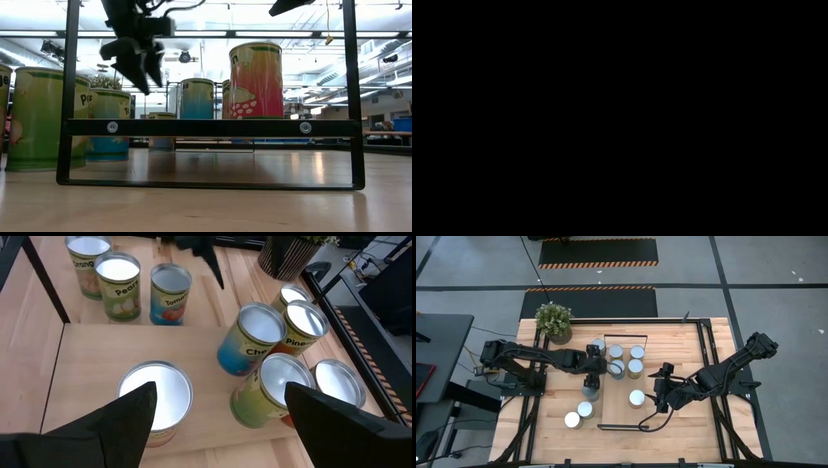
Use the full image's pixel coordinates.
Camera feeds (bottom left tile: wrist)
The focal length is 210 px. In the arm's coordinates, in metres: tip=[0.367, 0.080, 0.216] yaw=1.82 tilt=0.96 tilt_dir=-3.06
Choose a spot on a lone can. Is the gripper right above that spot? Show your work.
Lone can: at (172, 395)
Going straight down, the gripper lands at: (179, 448)
Offset right in the image ≈ -0.020 m
Offset up in the image ≈ 0.030 m
Image right, in the arm's axes = (cos(yaw), sin(yaw)) = (cos(1.82), sin(1.82)) = (-0.247, 0.969)
Image up, in the arm's axes = (-sin(yaw), cos(yaw)) = (-0.969, -0.247)
Move = offset right * image right + offset up * image up = -0.020 * (-0.247, 0.969) + 0.030 * (-0.969, -0.247) = (-0.024, -0.027) m
Target = tip + move = (0.367, 0.080) + (-0.024, -0.027) = (0.343, 0.053) m
Distance to move = sqrt((-0.024)^2 + (-0.027)^2) = 0.036 m
Lined up (within 0.02 m)? 0.036 >= 0.02, so no
